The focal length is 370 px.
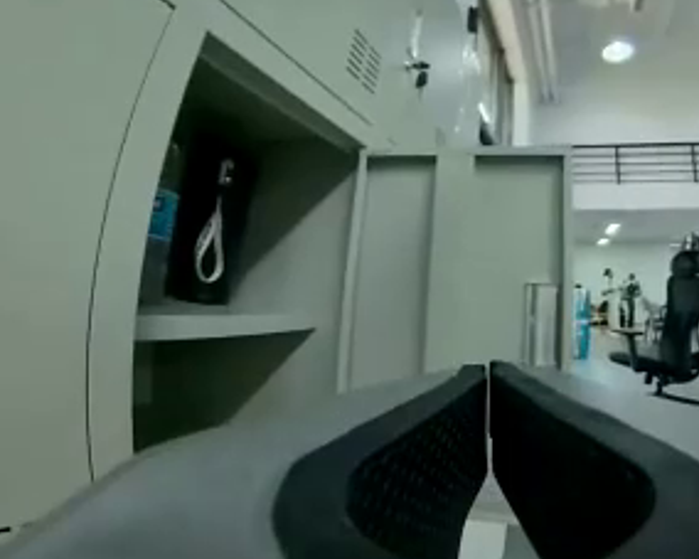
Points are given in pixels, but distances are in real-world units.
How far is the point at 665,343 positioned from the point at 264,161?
2385 mm

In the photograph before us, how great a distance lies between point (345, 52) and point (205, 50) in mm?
184

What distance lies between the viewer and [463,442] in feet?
0.326

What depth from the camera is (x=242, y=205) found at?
49.7 cm

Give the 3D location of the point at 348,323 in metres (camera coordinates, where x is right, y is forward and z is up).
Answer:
(-0.002, 0.455, -0.052)

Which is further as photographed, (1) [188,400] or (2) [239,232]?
(1) [188,400]

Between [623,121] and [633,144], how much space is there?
1.378ft

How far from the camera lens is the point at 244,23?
266 mm

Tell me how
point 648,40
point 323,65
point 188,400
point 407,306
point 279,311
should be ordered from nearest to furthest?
point 323,65, point 407,306, point 279,311, point 188,400, point 648,40

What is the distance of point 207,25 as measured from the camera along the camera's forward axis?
0.792 feet

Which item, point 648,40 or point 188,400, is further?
point 648,40

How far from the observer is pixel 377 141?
1.535ft

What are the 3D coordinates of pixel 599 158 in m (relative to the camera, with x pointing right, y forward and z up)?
(4.003, 4.883, 1.851)

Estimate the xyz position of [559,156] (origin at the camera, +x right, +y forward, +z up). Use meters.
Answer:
(0.221, 0.336, 0.126)

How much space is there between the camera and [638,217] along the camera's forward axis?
4538mm

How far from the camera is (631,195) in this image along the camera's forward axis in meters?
4.593

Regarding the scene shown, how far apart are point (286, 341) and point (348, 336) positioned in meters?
0.099

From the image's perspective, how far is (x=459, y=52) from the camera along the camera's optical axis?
70.4cm

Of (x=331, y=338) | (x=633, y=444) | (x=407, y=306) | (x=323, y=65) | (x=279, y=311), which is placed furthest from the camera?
(x=279, y=311)

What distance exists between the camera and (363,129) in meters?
0.436

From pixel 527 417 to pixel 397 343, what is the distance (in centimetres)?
34.8

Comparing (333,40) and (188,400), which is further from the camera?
(188,400)

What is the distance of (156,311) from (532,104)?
6.576m
